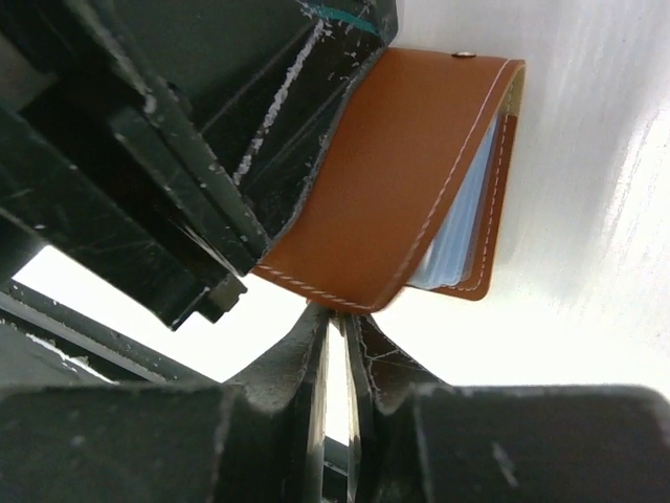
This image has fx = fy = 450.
Q: Relative to the point at (85, 72), how far back does the point at (297, 234) sit? Reply in plain English.
A: 0.056 metres behind.
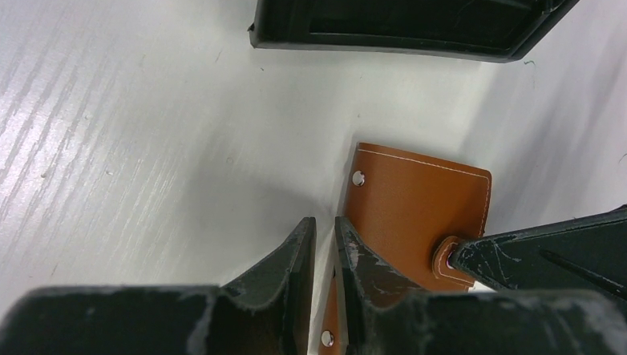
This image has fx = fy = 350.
Q: Relative to the point at (541, 20), how far back does the point at (416, 62) sit? Reply in plain English.
A: 0.032 metres behind.
